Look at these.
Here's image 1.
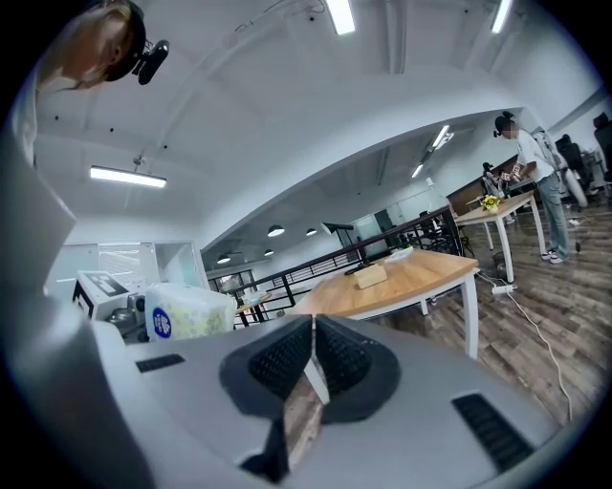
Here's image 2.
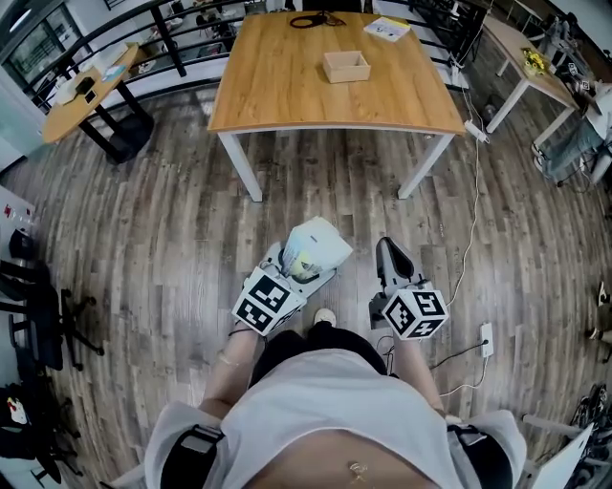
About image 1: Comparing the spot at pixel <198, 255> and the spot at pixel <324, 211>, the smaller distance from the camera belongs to the spot at pixel <198, 255>.
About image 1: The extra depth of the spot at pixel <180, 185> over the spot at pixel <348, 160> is 2.3ft.
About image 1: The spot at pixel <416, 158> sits 15.2ft from the camera.
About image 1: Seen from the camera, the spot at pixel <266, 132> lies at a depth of 7.3ft.
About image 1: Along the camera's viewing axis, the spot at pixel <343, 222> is 23.0ft out.
